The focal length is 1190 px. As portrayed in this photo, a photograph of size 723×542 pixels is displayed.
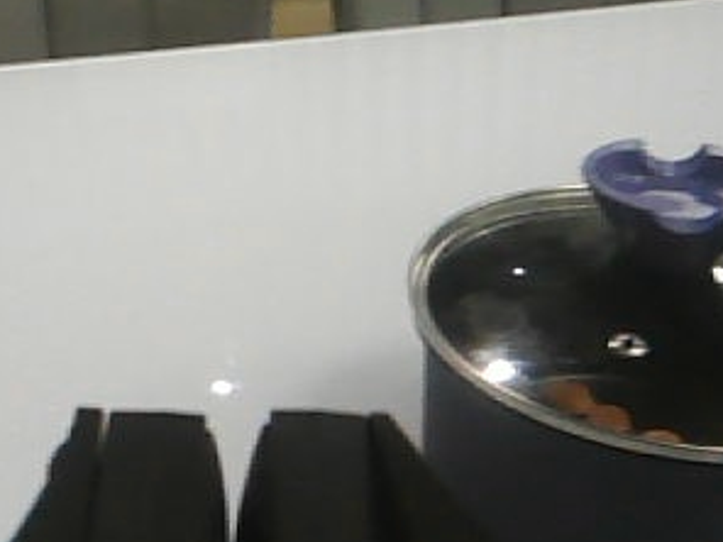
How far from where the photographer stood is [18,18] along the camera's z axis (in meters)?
1.265

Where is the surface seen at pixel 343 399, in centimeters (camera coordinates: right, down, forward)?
(-0.8, 5.4, 51.1)

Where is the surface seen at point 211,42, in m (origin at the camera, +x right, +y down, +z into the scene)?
(-0.162, -0.247, 1.274)

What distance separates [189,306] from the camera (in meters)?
0.574

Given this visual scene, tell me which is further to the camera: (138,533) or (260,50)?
(260,50)

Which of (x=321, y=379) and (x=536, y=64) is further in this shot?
(x=536, y=64)

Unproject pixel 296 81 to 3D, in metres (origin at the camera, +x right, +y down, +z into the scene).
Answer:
(-0.045, -0.133, 0.837)

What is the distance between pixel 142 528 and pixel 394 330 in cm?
46.7

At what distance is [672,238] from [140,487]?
0.304 metres

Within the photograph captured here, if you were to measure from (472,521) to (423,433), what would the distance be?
35.3 cm

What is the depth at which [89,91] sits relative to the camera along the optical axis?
0.813m

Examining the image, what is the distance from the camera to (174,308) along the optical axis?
1.882 feet

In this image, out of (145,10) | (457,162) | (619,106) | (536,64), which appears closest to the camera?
(457,162)

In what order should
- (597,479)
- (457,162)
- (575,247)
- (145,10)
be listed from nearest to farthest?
(597,479)
(575,247)
(457,162)
(145,10)

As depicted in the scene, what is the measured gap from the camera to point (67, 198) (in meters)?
0.671

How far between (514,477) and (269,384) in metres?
0.161

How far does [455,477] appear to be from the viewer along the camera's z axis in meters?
0.414

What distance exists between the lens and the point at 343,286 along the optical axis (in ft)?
1.951

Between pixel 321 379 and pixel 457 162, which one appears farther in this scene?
pixel 457 162

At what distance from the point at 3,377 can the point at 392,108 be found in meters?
0.363

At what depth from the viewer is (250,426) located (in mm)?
494

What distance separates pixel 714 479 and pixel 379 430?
0.263 m

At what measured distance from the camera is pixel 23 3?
126.4 centimetres
